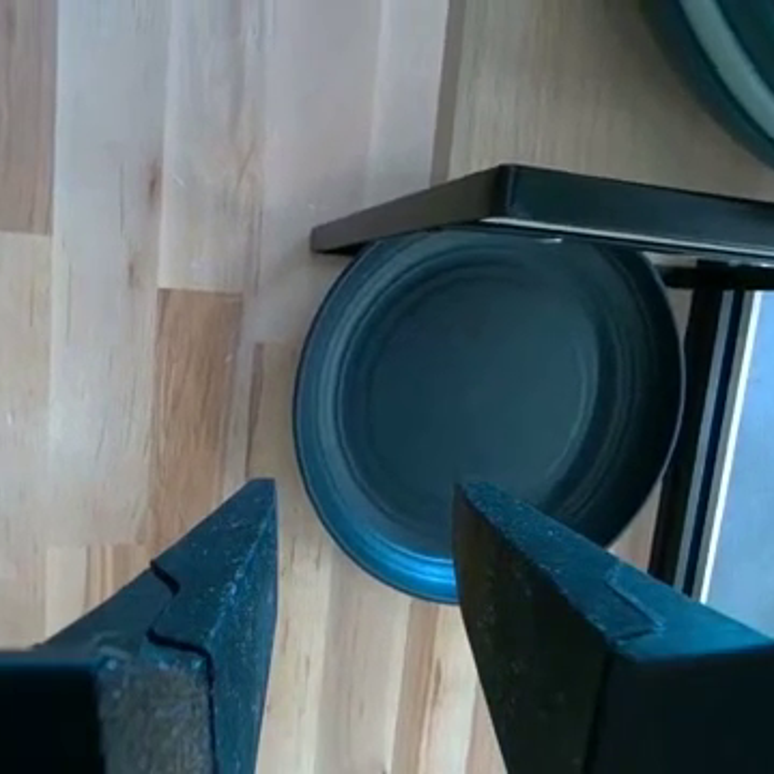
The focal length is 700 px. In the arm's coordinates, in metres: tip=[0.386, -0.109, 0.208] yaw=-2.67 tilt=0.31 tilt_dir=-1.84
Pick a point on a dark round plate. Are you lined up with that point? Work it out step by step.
Dark round plate: at (491, 373)
Going straight down, the gripper lands at: (227, 368)
Offset right in the image ≈ 0.129 m
Offset up in the image ≈ -0.004 m
Image right, in the arm's axes = (cos(yaw), sin(yaw)) = (cos(-2.67), sin(-2.67)) = (-0.891, -0.454)
Image up, in the arm's axes = (-sin(yaw), cos(yaw)) = (0.454, -0.891)
Move = offset right * image right + offset up * image up = 0.129 * (-0.891, -0.454) + (-0.004) * (0.454, -0.891) = (-0.117, -0.055) m
Target = tip + move = (0.386, -0.109) + (-0.117, -0.055) = (0.269, -0.164) m
Length of the move = sqrt((-0.117)^2 + (-0.055)^2) = 0.129 m
Lined up (within 0.02 m)? 0.129 >= 0.02, so no
